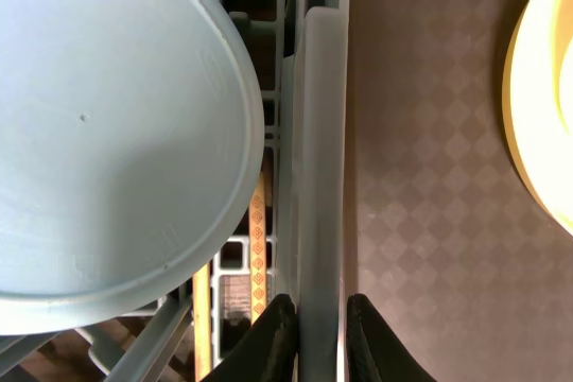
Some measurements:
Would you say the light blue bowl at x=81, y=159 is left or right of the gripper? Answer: left
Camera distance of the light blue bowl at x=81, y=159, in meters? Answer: 0.077
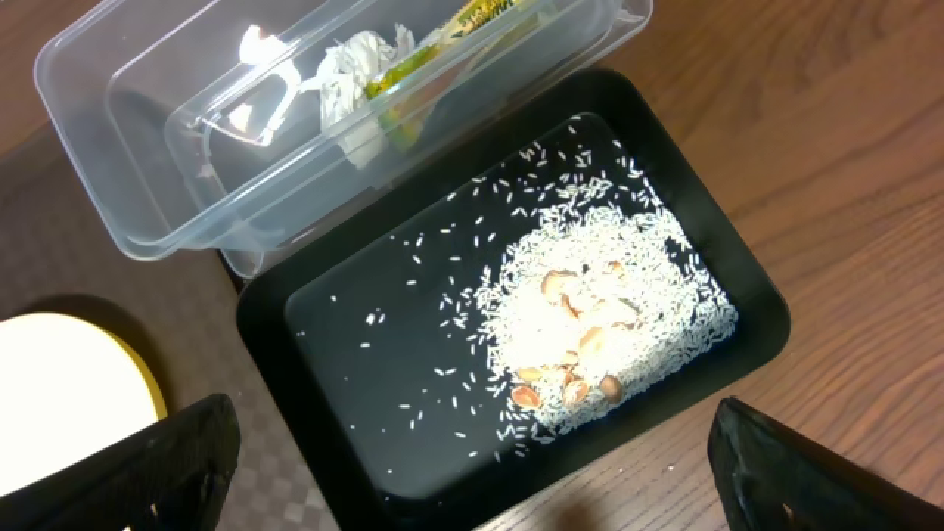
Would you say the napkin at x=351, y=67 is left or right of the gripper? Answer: left
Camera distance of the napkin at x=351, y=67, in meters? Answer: 0.297
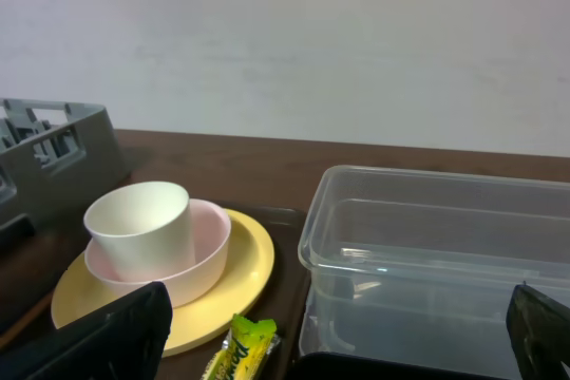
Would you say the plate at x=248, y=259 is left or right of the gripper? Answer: left
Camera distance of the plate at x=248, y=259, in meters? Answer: 0.343
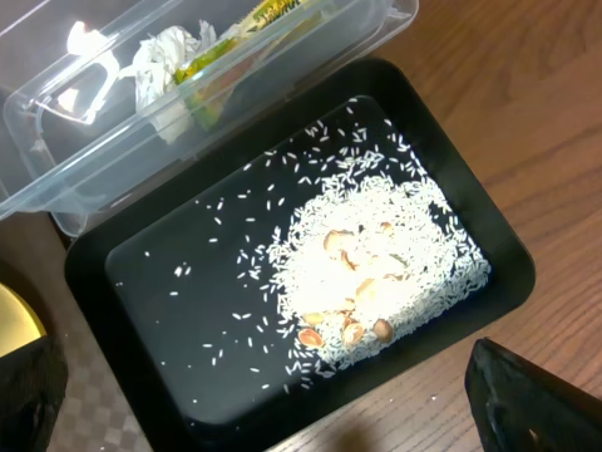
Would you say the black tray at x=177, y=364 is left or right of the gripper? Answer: left
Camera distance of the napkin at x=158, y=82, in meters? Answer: 0.292
